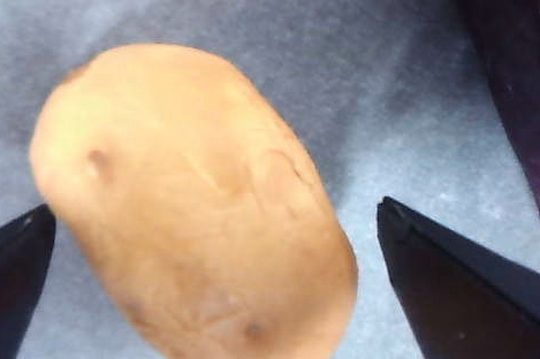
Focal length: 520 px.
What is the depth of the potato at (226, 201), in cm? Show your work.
True span ≈ 5.5 cm
Edge pixels: (102, 285), (305, 150)
Span in pixels = √((305 - 102)² + (285 - 150)²) = 244 px
Distance from the camera = focal length · true span / span in pixels = 520 · 5.5 / 244 = 11.7 cm
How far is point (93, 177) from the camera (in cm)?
11.5
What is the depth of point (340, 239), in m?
0.12
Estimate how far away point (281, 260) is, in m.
0.12
